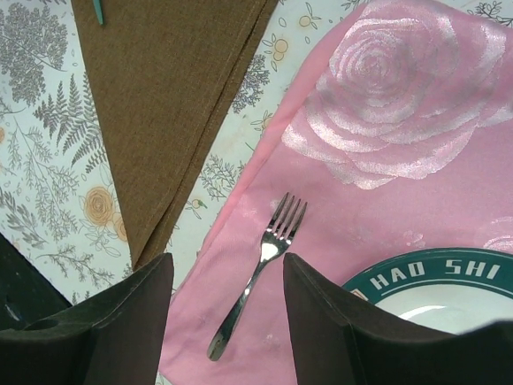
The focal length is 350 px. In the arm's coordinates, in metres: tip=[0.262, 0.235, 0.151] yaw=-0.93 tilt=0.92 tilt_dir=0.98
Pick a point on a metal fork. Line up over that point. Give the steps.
Metal fork: at (279, 226)
Spot straight below the gripper: (297, 237)
Gap right in the picture ≈ -0.014 m
Gap up in the picture ≈ 0.008 m
Picture right, in the arm's axes = (cos(yaw), sin(yaw)) = (cos(-0.93), sin(-0.93)) = (0.598, -0.802)
Picture up, in the arm's axes = (-sin(yaw), cos(yaw)) = (0.802, 0.598)
Move = gap right × picture right + gap up × picture up = -0.014 × (0.598, -0.802) + 0.008 × (0.802, 0.598) = (-0.002, 0.016) m
Target = tip + move = (0.262, 0.235) + (-0.002, 0.016) = (0.260, 0.251) m
Distance to move = √((-0.002)² + 0.016²) = 0.016 m
Lined up before the move (within 0.02 m)? 0.016 < 0.02, so yes
